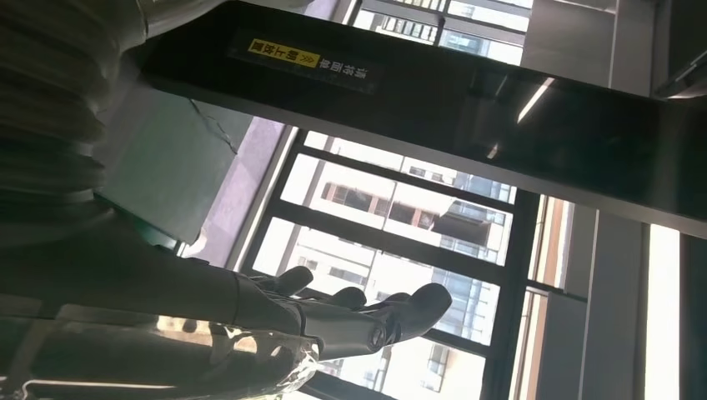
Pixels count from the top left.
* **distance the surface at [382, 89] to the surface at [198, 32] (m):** 0.243
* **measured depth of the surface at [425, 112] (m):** 0.404
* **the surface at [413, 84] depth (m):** 0.414
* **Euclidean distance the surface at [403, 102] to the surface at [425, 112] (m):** 0.027
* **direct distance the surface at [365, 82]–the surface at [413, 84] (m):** 0.055
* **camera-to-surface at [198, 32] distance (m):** 0.445
